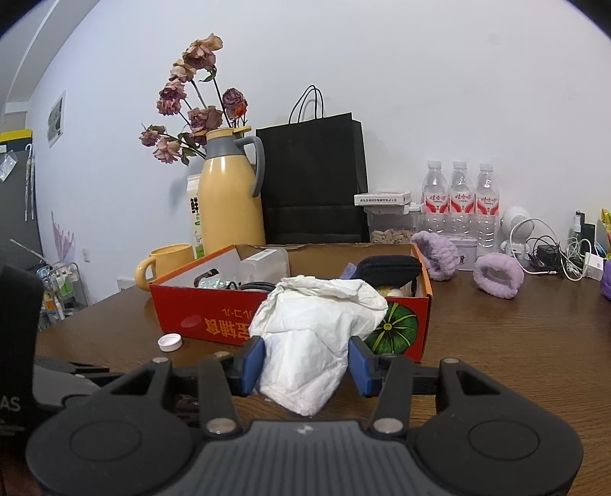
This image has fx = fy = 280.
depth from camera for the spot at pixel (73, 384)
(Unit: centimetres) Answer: 11.5 centimetres
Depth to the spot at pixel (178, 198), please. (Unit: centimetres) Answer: 90.8 centimetres
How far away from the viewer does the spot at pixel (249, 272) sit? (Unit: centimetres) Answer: 42.8 centimetres
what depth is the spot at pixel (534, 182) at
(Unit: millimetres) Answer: 489 millimetres
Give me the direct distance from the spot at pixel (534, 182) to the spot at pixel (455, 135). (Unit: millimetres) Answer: 231 millimetres
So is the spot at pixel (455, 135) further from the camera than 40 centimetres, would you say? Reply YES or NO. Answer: YES
